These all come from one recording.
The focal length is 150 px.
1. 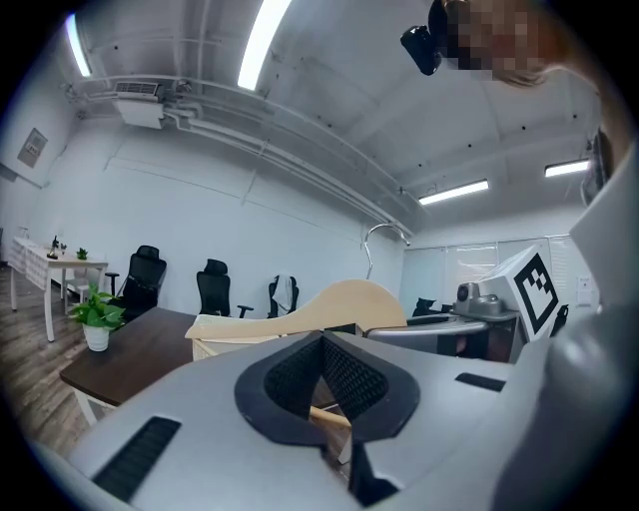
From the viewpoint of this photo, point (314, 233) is two hundred sixty-seven centimetres away.
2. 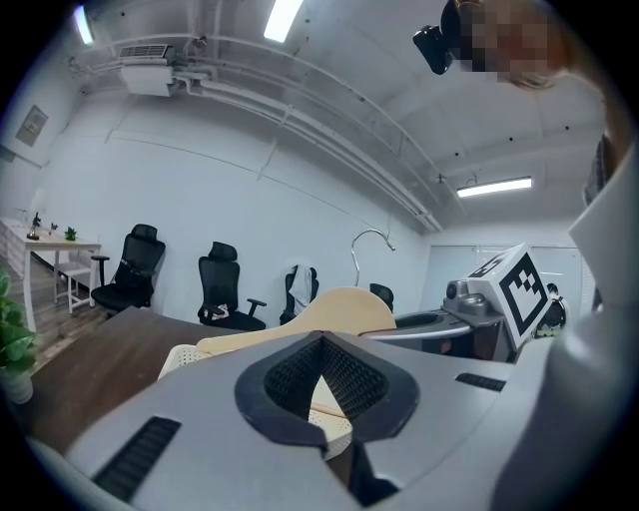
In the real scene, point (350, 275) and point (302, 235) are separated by one hundred one centimetres, point to point.
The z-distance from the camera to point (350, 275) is two hundred thirty-five centimetres.
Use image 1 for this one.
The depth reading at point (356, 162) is two hundred sixty-eight centimetres.
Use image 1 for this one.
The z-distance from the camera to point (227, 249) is one hundred ninety-seven centimetres.
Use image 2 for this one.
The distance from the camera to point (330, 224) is two hundred twenty-one centimetres.
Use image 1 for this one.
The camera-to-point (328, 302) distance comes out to fifteen centimetres.
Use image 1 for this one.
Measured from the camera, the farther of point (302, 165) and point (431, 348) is point (302, 165).
